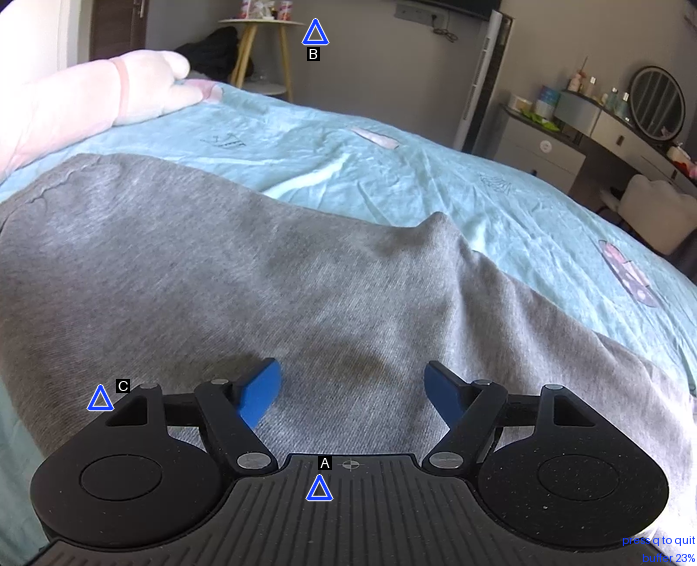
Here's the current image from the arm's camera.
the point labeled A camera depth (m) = 0.053
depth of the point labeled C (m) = 0.118
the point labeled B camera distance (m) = 1.411
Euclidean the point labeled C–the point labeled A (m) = 0.134
